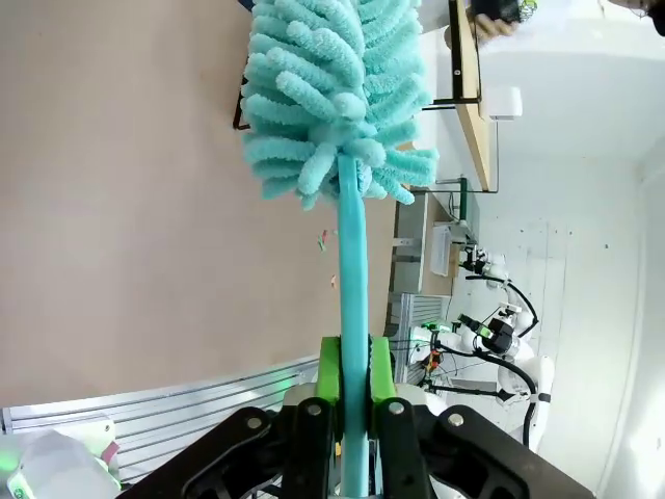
Of the two, the spot at (572,180) and the spot at (97,132), the farther is the spot at (572,180).
The estimated depth of the spot at (547,208) from the camera is 3.36 metres.
The image puts the spot at (574,29) at a depth of 1.54 metres.
From the lens, the spot at (524,139) is about 3.08 metres away.
Of the two, the spot at (338,348) and the spot at (210,450), the farther is the spot at (338,348).
